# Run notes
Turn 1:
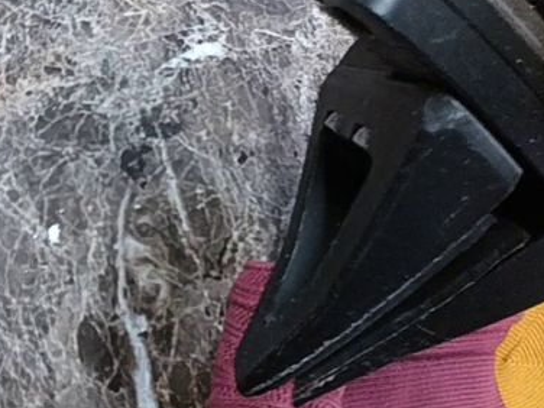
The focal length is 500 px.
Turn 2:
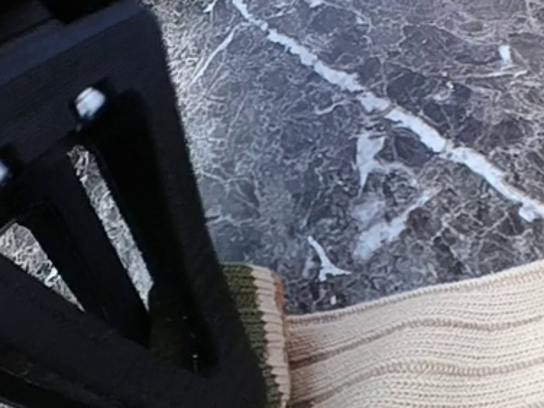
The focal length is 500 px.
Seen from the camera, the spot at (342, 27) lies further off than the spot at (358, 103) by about twenty-eight millimetres.
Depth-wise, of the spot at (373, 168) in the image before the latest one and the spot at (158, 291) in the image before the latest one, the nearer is the spot at (373, 168) in the image before the latest one.
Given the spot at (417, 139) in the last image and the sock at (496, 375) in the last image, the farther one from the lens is the spot at (417, 139) in the last image.
